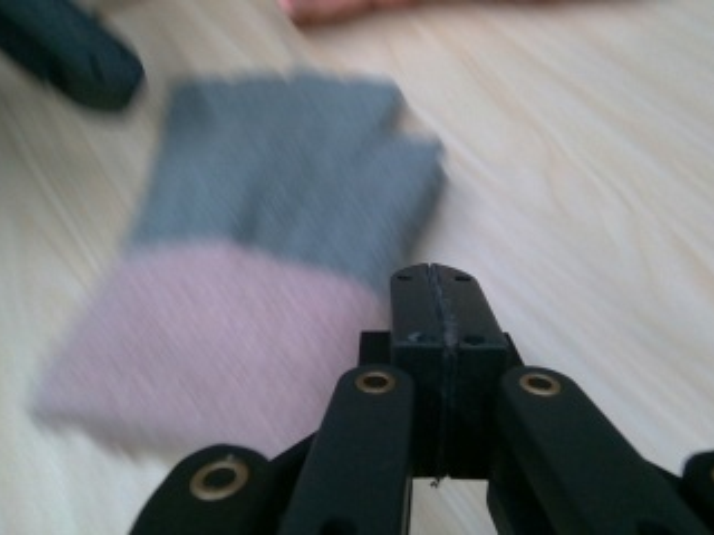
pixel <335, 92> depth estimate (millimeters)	207
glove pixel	<266, 224>
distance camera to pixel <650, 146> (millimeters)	185
